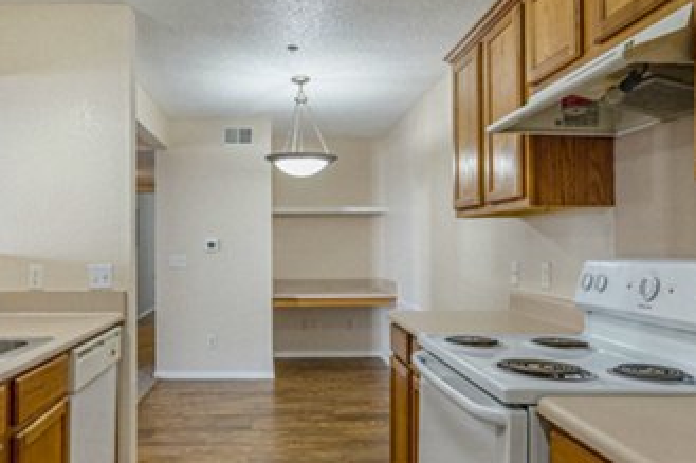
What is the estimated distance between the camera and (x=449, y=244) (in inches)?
154

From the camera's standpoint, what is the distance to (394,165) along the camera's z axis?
214 inches

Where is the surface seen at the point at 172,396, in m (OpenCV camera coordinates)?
(-1.45, 1.35, 4.26)

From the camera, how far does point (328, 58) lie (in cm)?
341

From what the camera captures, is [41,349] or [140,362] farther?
[140,362]

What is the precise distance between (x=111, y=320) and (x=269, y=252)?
2625 millimetres

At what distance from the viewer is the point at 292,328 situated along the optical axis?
19.0ft

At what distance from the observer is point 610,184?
2168mm

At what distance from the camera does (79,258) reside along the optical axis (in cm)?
250

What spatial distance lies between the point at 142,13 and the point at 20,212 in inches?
45.5

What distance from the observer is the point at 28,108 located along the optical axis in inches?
97.6

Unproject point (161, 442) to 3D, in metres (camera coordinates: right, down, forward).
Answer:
(-1.18, 1.33, 3.26)

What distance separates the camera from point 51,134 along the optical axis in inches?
98.2

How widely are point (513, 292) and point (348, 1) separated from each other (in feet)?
5.37

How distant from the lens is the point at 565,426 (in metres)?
1.13

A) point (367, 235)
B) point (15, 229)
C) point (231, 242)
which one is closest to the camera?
point (15, 229)

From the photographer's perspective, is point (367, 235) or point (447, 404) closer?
point (447, 404)

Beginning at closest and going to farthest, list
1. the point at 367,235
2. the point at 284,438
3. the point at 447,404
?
the point at 447,404
the point at 284,438
the point at 367,235

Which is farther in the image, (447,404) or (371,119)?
(371,119)

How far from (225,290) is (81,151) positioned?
260 centimetres

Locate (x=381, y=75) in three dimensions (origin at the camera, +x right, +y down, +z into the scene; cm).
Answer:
(21, -107, 382)

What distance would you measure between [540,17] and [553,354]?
114 centimetres

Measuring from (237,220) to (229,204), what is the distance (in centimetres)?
18
